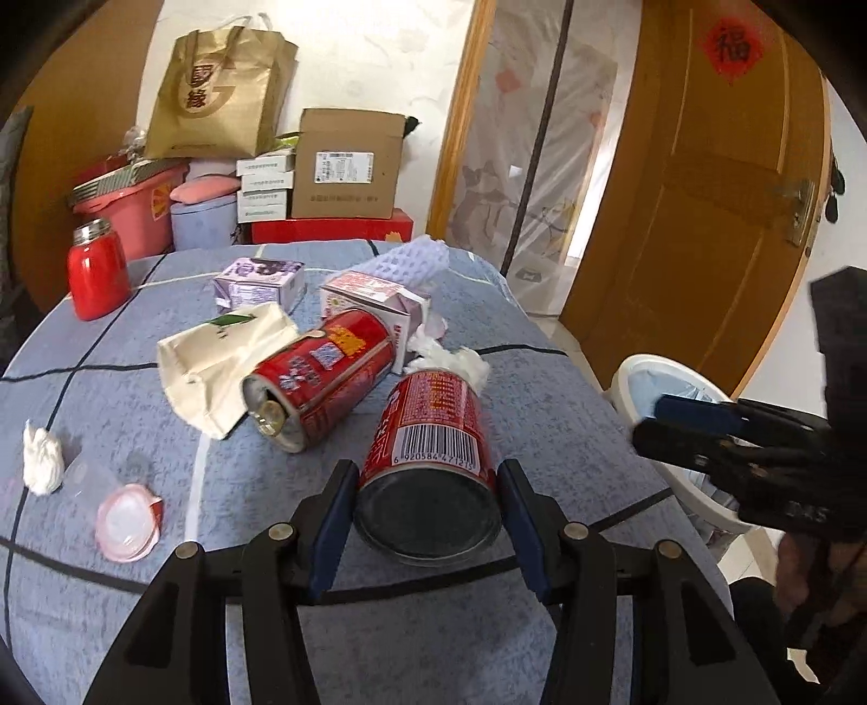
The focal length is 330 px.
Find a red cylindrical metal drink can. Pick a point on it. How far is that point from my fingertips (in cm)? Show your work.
Where the fingertips would meet: pixel (429, 465), depth: about 13.1 cm
Red cylindrical metal drink can: pixel (308, 385), depth: about 15.0 cm
Ahead = object depth - fingertip depth = 15.0 - 13.1 = 1.9 cm
Right of the fingertips: about -5.7 cm
Down from the fingertips: about -3.2 cm
Distance = sqrt(ahead^2 + right^2 + down^2) = sqrt(1.9^2 + (-5.7)^2 + (-3.2)^2) = 6.8 cm
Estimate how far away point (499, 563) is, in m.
0.136
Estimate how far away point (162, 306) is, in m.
0.250
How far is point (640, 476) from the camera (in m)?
0.187
